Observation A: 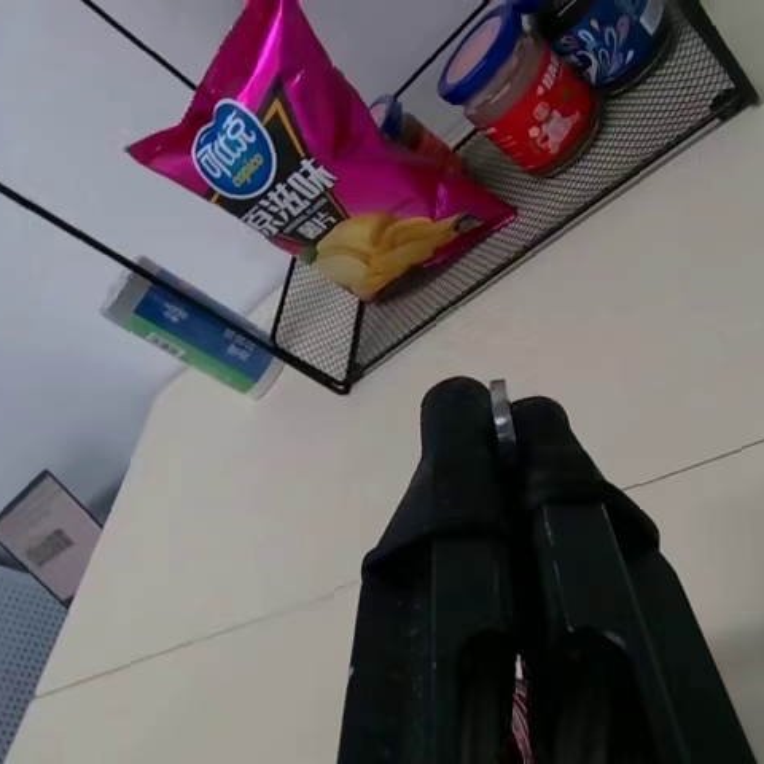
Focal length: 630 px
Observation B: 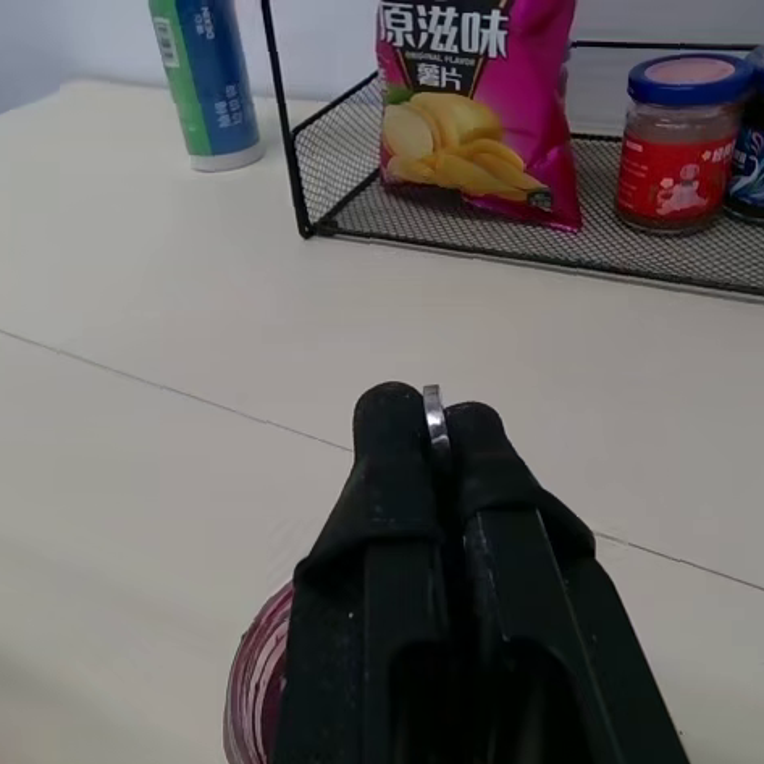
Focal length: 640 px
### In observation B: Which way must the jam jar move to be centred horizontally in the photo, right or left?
left

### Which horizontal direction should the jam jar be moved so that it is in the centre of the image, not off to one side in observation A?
left

